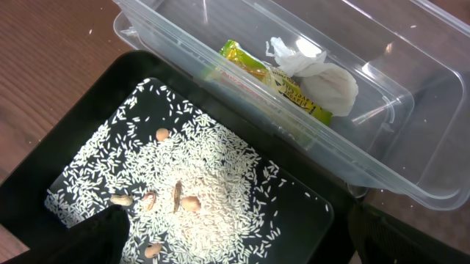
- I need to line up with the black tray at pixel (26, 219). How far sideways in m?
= 0.185 left
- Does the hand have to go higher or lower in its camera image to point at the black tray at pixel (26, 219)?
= down
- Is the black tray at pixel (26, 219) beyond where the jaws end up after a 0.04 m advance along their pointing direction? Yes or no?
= yes
